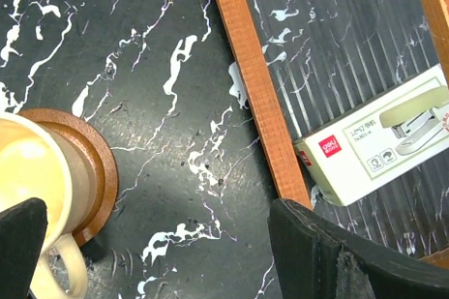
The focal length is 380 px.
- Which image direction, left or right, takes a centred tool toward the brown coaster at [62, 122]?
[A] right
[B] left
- B
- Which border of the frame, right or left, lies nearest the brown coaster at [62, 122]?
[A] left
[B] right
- A
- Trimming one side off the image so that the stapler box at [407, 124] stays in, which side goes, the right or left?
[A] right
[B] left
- B
